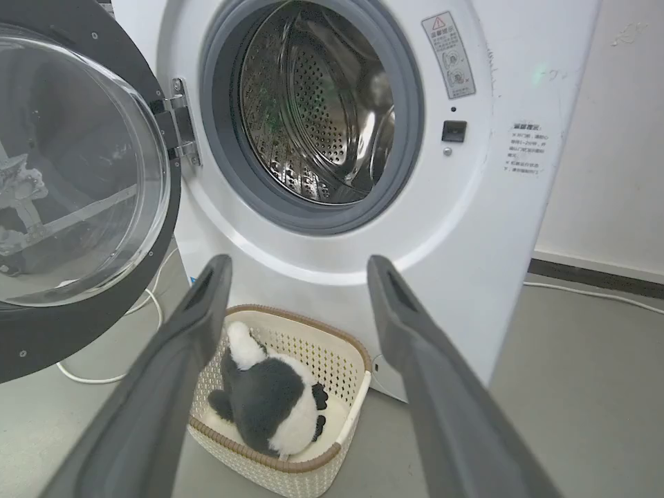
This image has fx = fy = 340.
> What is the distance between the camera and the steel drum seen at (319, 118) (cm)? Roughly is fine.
77
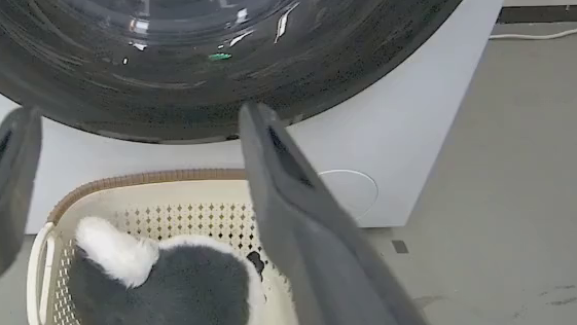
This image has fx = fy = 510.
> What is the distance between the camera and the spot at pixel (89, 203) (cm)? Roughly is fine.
54
